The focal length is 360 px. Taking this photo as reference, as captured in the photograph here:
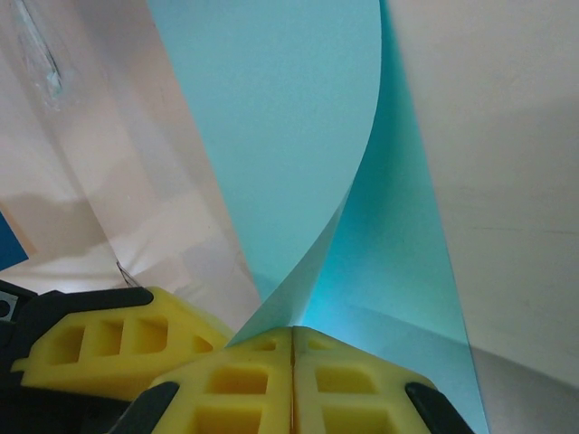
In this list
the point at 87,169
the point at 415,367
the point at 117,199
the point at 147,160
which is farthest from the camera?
the point at 87,169

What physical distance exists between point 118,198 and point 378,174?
0.363 meters

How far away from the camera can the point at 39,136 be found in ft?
2.044

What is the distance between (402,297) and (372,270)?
1.1 centimetres

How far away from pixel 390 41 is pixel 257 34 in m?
0.045

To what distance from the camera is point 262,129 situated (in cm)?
11.8

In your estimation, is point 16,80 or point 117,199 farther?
point 16,80

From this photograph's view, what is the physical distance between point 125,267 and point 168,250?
38.3 cm

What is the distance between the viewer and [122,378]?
98mm

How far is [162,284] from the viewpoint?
1.336ft

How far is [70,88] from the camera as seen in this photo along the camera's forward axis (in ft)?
1.103

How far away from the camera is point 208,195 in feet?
0.591

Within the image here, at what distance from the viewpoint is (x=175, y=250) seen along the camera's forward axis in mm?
283

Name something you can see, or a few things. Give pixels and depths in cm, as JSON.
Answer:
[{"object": "paper", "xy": [280, 117], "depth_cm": 10.8}]

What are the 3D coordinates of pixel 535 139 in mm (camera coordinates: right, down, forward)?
(41, -13, 58)

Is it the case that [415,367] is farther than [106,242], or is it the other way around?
[106,242]

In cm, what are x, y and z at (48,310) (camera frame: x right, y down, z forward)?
(-7.3, 2.9, 10.8)

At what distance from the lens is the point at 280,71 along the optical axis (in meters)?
0.099
